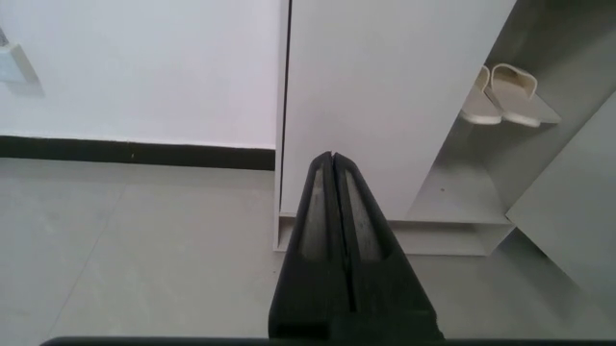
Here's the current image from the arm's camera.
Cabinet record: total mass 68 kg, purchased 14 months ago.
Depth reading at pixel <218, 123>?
81.2 cm.
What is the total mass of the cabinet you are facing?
The cabinet's total mass is 68 kg.
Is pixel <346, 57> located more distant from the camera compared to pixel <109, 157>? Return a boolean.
False
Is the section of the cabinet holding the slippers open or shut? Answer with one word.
Open
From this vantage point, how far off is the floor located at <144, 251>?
70.9 cm.
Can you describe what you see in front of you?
My dark gripper points across a pale floor toward a white cabinet against a white wall, with a pair of light-coloured slippers on a shelf inside the cabinet.
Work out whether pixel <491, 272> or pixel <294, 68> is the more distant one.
Pixel <491, 272>.
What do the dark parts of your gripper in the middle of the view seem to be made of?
Probably black plastic
